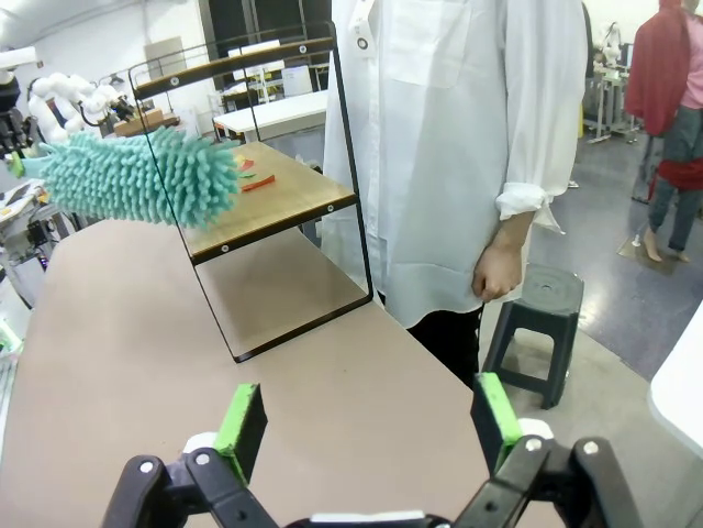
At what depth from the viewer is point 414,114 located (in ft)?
1.761

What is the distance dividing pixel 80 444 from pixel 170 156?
0.368 meters

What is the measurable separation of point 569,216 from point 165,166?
2473 mm

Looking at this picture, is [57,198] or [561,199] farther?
[561,199]

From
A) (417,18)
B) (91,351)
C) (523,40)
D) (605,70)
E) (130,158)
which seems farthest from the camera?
(605,70)

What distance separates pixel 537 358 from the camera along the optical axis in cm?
138.5

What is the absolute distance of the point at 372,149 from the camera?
636mm

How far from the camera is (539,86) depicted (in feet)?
1.500

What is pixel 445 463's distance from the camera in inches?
13.17

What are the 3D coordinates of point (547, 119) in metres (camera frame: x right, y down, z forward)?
(0.272, -0.215, 0.475)

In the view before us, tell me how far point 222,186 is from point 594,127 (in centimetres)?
449.2

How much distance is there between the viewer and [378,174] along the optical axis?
64.0 cm

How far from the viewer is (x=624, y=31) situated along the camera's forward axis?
3.026 m

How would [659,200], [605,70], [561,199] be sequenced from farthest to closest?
[605,70] → [561,199] → [659,200]

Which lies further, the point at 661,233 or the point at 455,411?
the point at 661,233

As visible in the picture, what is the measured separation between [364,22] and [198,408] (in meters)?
0.590

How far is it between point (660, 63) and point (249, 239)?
195.6 centimetres

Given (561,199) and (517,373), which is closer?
(517,373)

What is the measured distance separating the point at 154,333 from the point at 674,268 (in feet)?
7.760

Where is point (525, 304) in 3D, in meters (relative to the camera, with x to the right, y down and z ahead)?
(0.544, 0.094, 1.158)

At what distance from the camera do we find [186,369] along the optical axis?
0.479 metres

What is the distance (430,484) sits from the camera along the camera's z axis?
31.9 centimetres

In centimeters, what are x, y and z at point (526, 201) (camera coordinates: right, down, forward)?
(25.4, -10.5, 53.0)
